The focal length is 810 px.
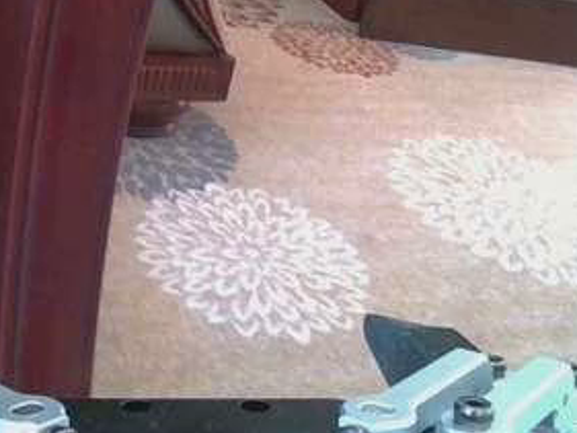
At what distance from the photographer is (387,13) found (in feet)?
6.443

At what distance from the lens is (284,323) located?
104.4cm

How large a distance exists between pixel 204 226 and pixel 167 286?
0.497 feet

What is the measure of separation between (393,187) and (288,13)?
2.504 feet

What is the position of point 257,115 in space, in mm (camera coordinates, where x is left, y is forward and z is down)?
(58, 1487, -187)

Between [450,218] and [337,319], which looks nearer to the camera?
[337,319]

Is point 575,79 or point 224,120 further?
point 575,79

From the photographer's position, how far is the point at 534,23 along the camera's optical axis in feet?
6.782

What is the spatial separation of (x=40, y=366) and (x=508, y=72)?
1678mm

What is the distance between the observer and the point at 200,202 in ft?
3.964

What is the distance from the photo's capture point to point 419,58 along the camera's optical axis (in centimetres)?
193.6

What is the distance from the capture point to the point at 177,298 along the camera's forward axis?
3.350 ft

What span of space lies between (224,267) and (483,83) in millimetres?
1031

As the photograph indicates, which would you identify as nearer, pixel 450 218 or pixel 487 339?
pixel 487 339

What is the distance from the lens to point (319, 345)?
3.367 feet

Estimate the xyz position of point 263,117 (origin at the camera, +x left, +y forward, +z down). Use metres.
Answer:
(0.047, 1.486, -0.182)

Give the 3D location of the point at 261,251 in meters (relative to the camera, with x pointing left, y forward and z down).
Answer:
(0.040, 1.153, 0.048)

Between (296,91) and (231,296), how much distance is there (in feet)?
2.228

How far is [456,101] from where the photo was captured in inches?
69.89

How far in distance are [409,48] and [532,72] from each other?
0.302 metres

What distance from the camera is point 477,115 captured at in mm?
1739

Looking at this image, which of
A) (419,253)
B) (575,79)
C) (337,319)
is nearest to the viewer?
(337,319)

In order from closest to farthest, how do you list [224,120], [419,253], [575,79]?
1. [419,253]
2. [224,120]
3. [575,79]
